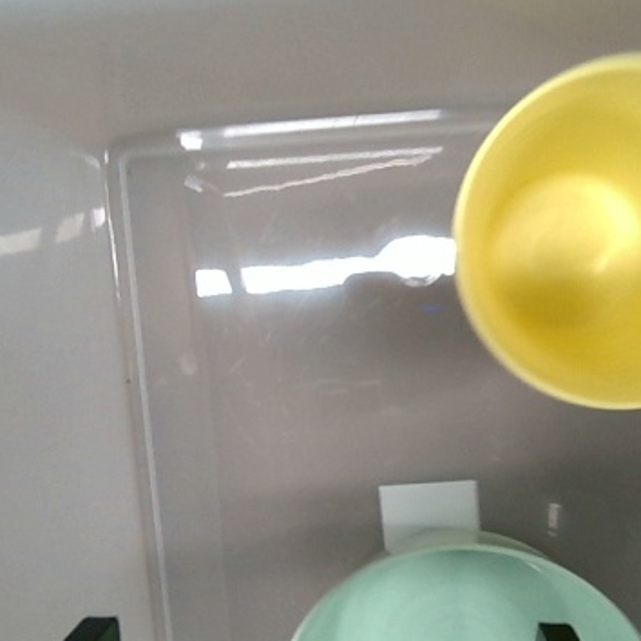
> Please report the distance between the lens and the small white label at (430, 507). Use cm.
25.8cm
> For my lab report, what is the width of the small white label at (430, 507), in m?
0.021m
